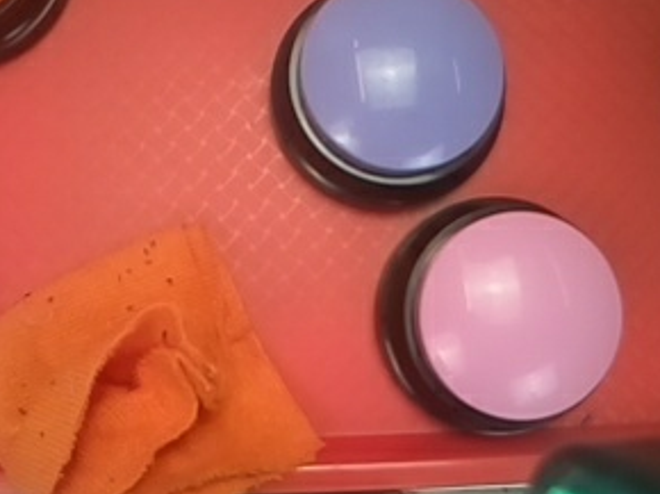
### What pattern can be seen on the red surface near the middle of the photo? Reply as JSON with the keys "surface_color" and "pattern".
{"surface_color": "red", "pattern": "crosshatched weave"}

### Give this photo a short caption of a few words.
Two domed buttons and a cloth

### Distance of pixel (554,360) from the lens? Measure in metres. Tell me briefly.
Somewhere near 0.242 metres.

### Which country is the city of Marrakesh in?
Marrakesh is in Morocco.

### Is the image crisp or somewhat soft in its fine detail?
The image is somewhat soft, with fine detail looking blurry.

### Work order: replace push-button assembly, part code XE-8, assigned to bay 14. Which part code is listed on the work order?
The part code listed is XE-8.

### For this image, determine the depth of the purple button at (401,78). Measure in metres. Tell me briefly.
It's 0.262 metres away.

